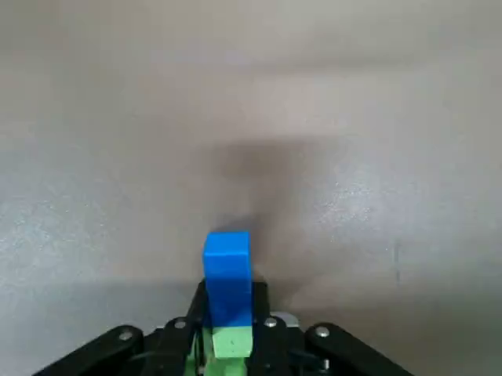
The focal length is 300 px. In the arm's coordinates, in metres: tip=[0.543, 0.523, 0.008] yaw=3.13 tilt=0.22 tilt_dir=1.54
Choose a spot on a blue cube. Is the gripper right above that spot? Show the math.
Blue cube: at (227, 271)
Spot straight below the gripper: (235, 295)
Error right in the image ≈ 0.000 m
Error up in the image ≈ 0.034 m
Image right, in the arm's axes = (cos(yaw), sin(yaw)) = (cos(3.13), sin(3.13)) = (-1.000, 0.012)
Image up, in the arm's axes = (-sin(yaw), cos(yaw)) = (-0.012, -1.000)
Move = error right × image right + error up × image up = 0.000 × (-1.000, 0.012) + 0.034 × (-0.012, -1.000) = (0.000, -0.034) m
New position = tip + move = (0.543, 0.523) + (0.000, -0.034) = (0.543, 0.489) m
Length of the move = √(0.000² + (-0.034)²) = 0.034 m
Lined up (within 0.02 m)? 0.034 ≥ 0.02, so no
